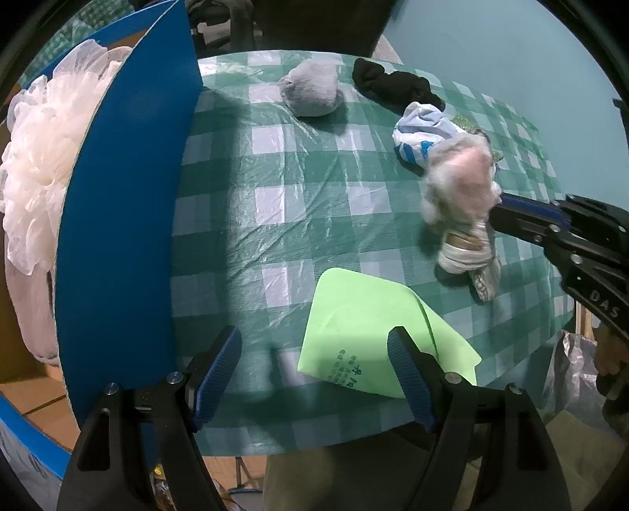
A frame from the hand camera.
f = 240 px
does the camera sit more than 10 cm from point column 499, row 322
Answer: yes
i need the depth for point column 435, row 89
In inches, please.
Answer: 8.6
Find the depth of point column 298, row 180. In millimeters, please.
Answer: 178
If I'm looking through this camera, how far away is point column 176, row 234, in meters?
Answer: 0.159
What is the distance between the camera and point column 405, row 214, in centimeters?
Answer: 18.8
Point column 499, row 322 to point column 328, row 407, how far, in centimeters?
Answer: 19.1
